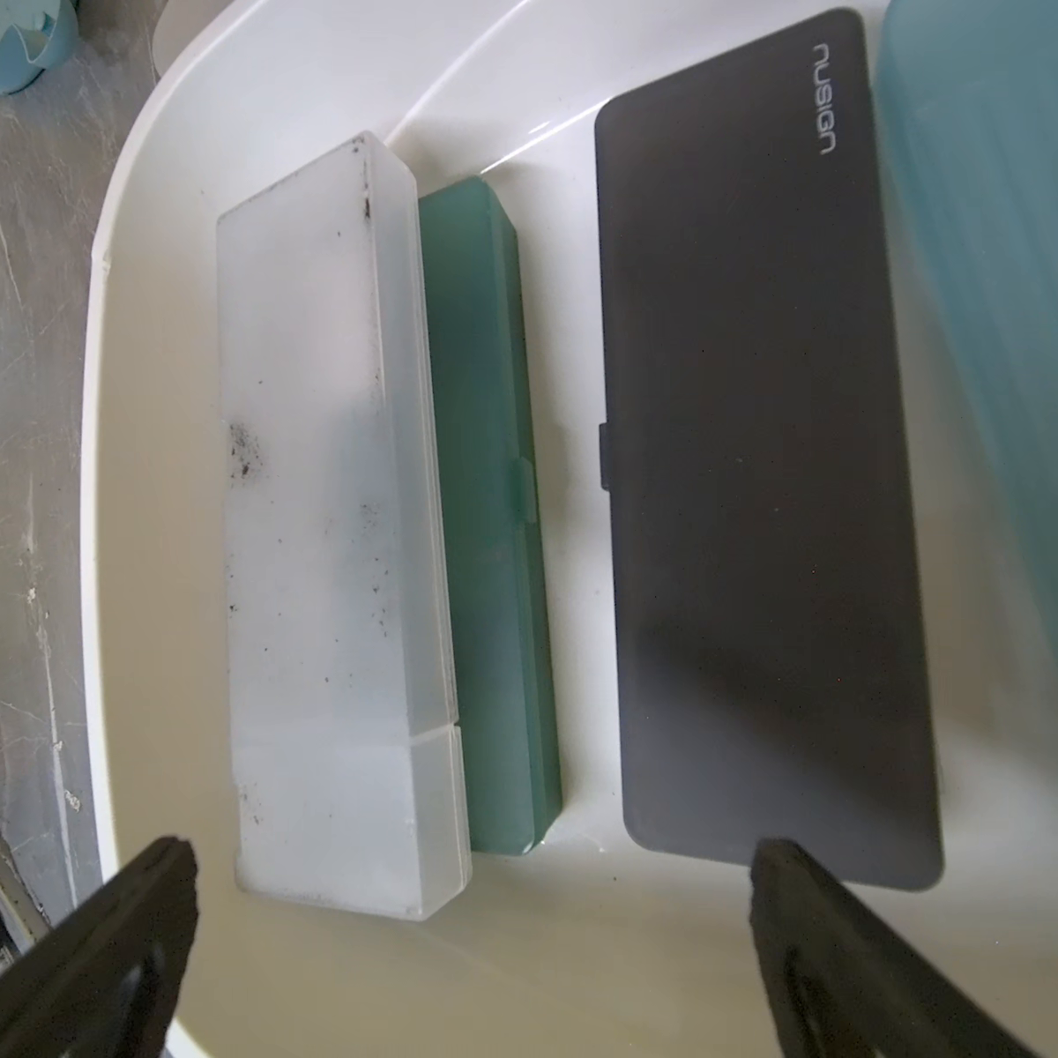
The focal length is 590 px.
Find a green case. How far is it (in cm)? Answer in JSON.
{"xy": [492, 549], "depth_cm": 18.3}
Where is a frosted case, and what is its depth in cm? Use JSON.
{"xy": [330, 549], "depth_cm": 17.8}
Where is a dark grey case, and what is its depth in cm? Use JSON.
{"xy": [762, 458], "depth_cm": 14.9}
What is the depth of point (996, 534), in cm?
14.5
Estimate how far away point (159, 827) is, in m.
0.18
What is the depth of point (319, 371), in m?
0.19
